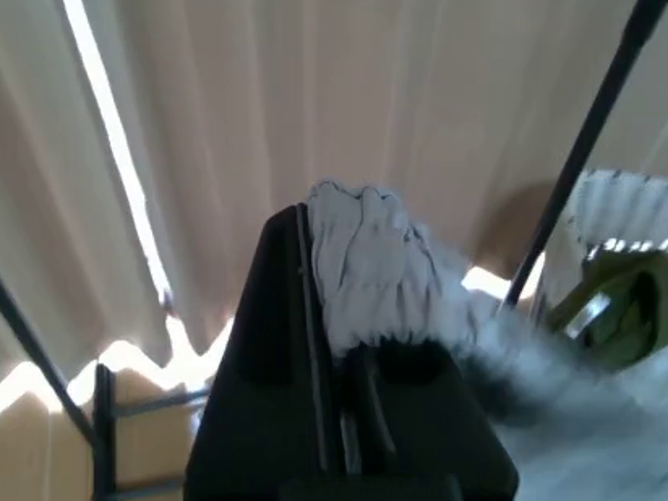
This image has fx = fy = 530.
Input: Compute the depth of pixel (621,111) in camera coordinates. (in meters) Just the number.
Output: 0.974
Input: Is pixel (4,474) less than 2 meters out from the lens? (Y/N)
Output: Y
